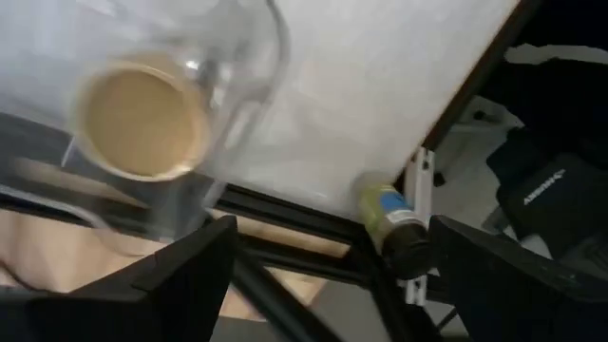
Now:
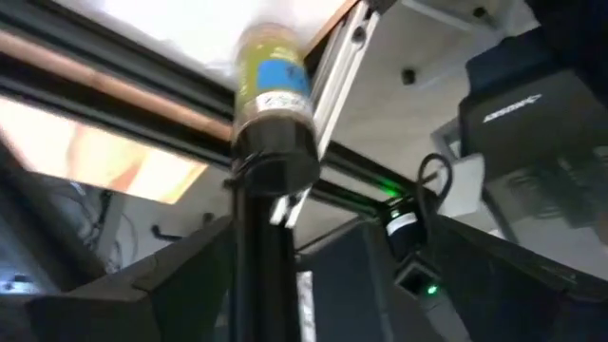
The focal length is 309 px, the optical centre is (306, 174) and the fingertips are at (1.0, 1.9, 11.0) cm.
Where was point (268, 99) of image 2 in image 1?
[394, 215]
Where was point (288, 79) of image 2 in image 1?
[399, 201]
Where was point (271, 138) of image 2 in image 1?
[407, 237]
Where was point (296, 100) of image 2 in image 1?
[410, 212]
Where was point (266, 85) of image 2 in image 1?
[389, 208]
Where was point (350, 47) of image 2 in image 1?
[423, 174]
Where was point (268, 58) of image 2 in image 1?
[381, 192]
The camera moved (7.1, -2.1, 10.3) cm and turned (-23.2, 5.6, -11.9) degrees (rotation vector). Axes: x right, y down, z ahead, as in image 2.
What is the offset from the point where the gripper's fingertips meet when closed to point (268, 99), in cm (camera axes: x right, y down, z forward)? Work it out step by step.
Match in image 1: (394, 215)
Lens distortion: small
With the camera's turn undone = (394, 215) rotated by (23.2, -5.6, 11.9) degrees = (366, 103)
Shift in x = 366 - 268 = 98 px
Pixels from centre = 366 - 306 = 60 px
Depth = (focal length * move right - pixels from centre * move ahead) / shift = (309 * 7.1 - 60 * 10.3) / 98 = (2193.9 - 618) / 98 = 1575.9 / 98 = 16.1 cm
Right of the camera = (x - centre x) * depth / focal length = (268 - 306) * 16.1 / 309 = -2.0 cm
Down from the camera = (y - centre y) * depth / focal length = (99 - 174) * 16.1 / 309 = -3.9 cm
From the fingertips = (right, down, depth) - fingertips = (-2.0, -3.9, 16.1) - (1.0, 1.9, 11.0) = (-3.0, -5.8, 5.1) cm
If I closed now, would that point be between the fingertips? no
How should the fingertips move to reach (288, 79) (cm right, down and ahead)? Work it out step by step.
Match in image 1: (399, 201)
Lens distortion: small
With the camera's turn undone = (399, 201) rotated by (23.2, -5.6, 11.9) degrees = (375, 90)
Shift in x = 375 - 288 = 87 px
Pixels from centre = 375 - 306 = 69 px
Depth = (focal length * move right - pixels from centre * move ahead) / shift = (309 * 7.1 - 69 * 10.3) / 87 = (2193.9 - 710.7) / 87 = 1483.2 / 87 = 17.0 cm
Right of the camera = (x - centre x) * depth / focal length = (288 - 306) * 17.0 / 309 = -1.0 cm
Down from the camera = (y - centre y) * depth / focal length = (79 - 174) * 17.0 / 309 = -5.2 cm
From the fingertips = (right, down, depth) - fingertips = (-1.0, -5.2, 17.0) - (1.0, 1.9, 11.0) = (-2.0, -7.1, 6.0) cm
If I closed now, would that point be between the fingertips? no
